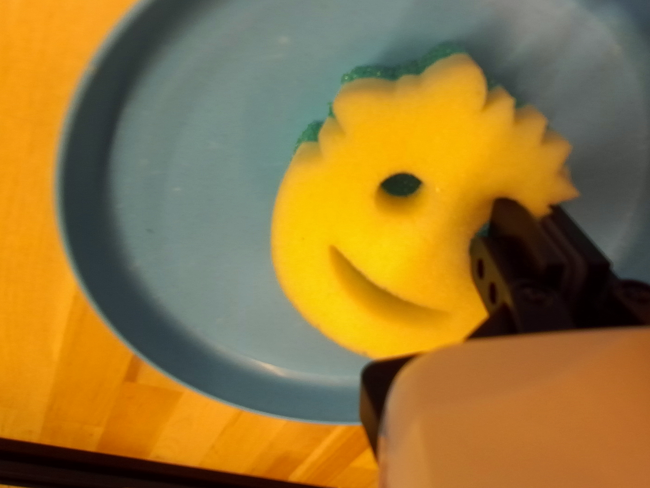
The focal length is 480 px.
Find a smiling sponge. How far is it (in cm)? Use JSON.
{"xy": [425, 146], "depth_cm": 13.9}
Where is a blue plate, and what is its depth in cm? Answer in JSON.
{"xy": [215, 73], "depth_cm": 16.1}
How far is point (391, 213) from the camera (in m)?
0.151
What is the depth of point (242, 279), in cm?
22.4
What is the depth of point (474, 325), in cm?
16.7
